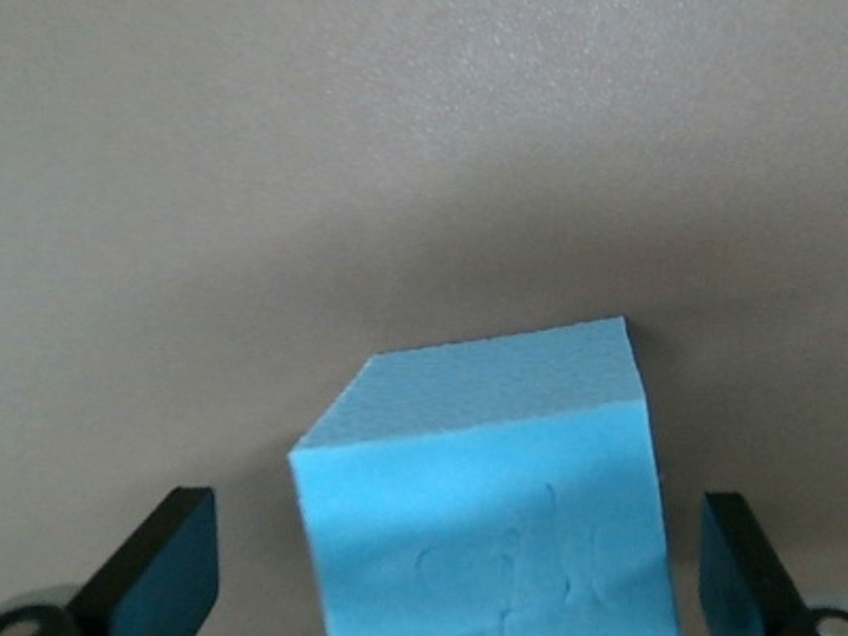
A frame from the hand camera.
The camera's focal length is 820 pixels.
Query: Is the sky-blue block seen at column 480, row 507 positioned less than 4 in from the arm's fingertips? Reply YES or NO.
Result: YES
